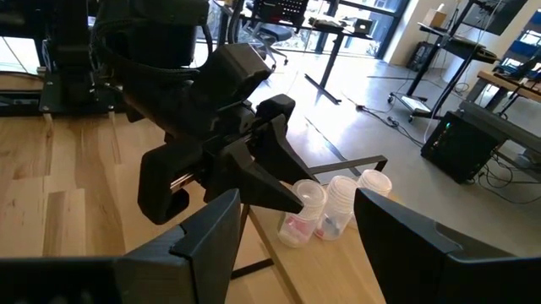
The gap from the gripper tips to the bottle at <299, 223> is around 5.5 inches.
